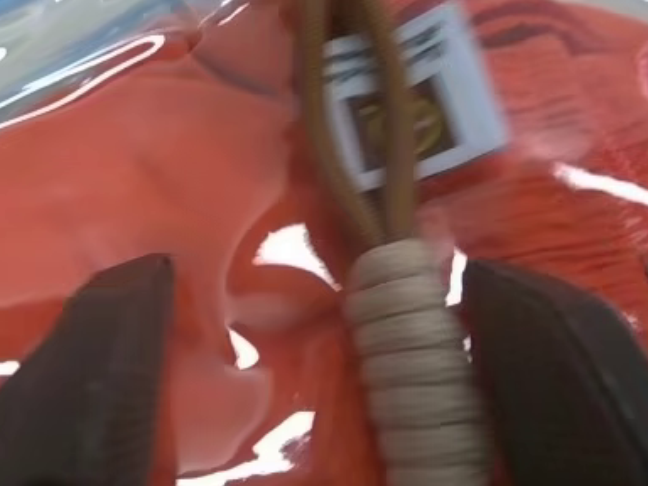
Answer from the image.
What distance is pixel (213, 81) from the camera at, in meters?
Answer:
about 0.122 meters
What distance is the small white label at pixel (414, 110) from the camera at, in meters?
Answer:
about 0.110 meters
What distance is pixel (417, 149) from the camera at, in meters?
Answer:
about 0.109 meters
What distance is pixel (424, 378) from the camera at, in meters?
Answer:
about 0.090 meters
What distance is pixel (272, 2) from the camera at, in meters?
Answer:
about 0.127 meters
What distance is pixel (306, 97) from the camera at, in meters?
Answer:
about 0.109 meters
